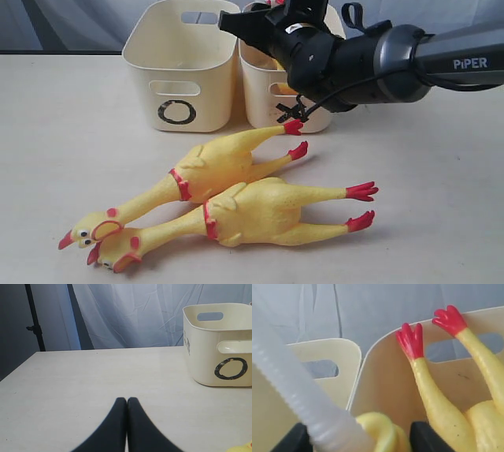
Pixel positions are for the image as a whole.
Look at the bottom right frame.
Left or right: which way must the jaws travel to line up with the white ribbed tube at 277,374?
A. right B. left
B.
